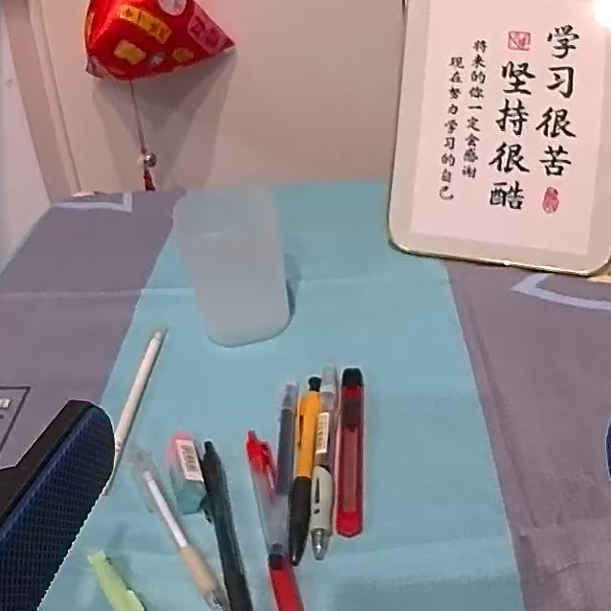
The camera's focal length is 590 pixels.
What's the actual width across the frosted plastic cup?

0.065 metres.

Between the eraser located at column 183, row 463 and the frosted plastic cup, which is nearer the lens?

The eraser.

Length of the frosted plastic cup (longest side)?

0.111 metres.

